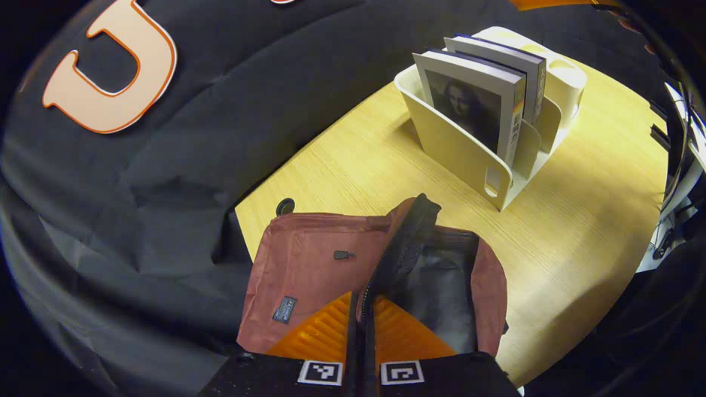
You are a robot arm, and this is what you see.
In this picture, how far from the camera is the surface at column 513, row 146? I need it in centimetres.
28.6 cm
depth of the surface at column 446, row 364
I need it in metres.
0.060 m
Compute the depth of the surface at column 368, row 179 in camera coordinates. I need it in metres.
0.522 m
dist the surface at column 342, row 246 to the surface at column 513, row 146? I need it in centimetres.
31.4 cm
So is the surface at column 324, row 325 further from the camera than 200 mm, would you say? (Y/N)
N
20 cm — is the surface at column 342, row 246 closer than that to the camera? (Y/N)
N
